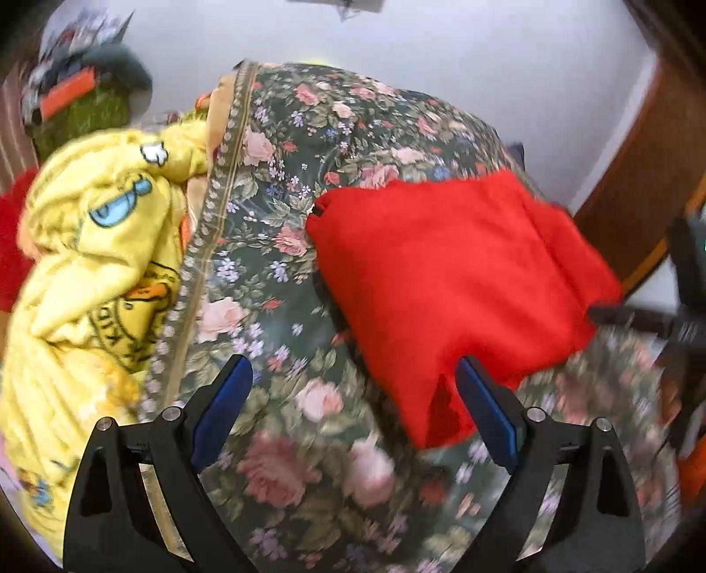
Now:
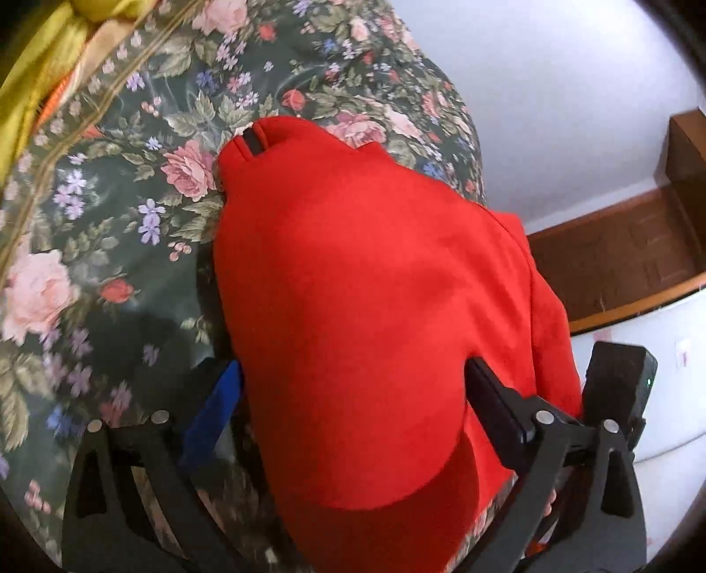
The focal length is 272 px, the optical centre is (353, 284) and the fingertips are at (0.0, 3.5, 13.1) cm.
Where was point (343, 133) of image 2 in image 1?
[371, 183]
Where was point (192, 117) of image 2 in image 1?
[277, 214]
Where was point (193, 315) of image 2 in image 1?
[318, 305]
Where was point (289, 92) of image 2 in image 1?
[326, 175]
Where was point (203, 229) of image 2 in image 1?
[311, 266]
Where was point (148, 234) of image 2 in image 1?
[280, 277]
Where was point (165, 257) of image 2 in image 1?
[294, 284]
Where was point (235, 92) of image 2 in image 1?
[294, 190]
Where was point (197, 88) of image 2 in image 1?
[271, 198]
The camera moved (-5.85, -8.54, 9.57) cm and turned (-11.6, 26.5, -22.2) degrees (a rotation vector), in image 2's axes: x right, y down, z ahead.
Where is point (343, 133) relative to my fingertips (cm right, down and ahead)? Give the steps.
Match in image 1: (371, 183)
Lens distortion: too large to triangulate
Depth ≈ 23.9 cm
Right of the camera ≈ -1.0 cm
Down from the camera ≈ -14.9 cm
From the fingertips = (right, down, depth) - fingertips = (-1.0, -14.9, 23.9) - (0.0, 3.5, 13.1) = (-1.0, -18.4, 10.8) cm
Between the fingers? no
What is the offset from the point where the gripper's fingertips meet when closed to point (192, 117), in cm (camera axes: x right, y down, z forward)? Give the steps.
Match in image 1: (277, 214)
Lens distortion: too large to triangulate
Depth ≈ 16.1 cm
Right of the camera ≈ -13.2 cm
Down from the camera ≈ -13.6 cm
From the fingertips = (right, down, depth) - fingertips = (-13.2, -13.6, 16.1) - (0.0, 3.5, 13.1) = (-13.2, -17.1, 3.0) cm
Between the fingers? no
